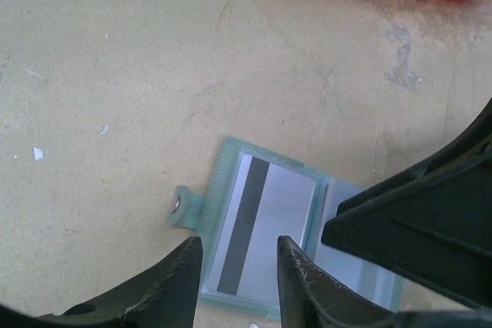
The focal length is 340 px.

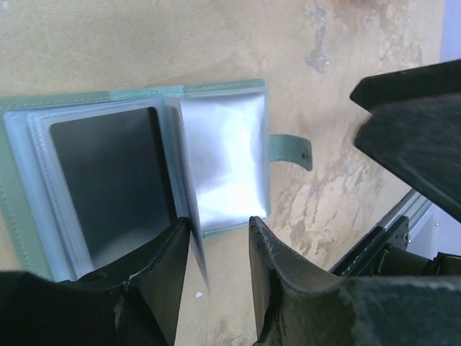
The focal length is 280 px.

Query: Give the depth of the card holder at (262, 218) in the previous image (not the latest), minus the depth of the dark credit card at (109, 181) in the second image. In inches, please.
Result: 2.9 inches.
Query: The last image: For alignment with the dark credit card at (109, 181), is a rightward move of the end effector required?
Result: No.
